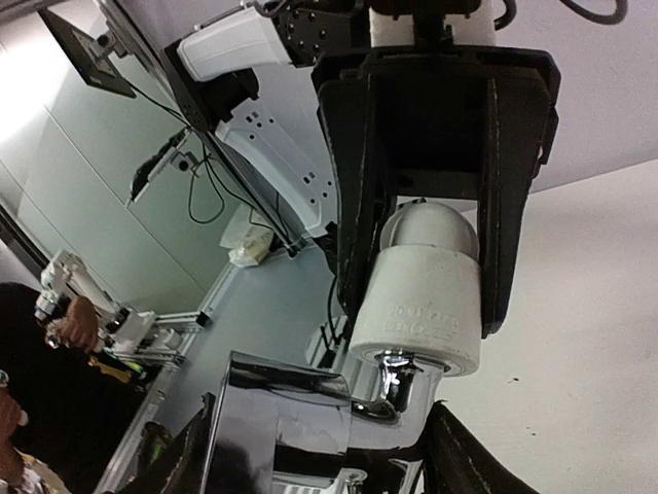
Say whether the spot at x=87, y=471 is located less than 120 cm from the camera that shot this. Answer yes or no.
Yes.
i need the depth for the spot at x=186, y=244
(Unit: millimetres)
Depth: 1646 mm.
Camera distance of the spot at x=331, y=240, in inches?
Roughly 17.2 in.
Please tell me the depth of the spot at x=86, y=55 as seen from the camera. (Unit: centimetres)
Its depth is about 49.3 cm.
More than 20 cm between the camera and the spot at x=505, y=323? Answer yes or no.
Yes.
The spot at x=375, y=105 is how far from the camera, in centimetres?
Approximately 11.1 cm.
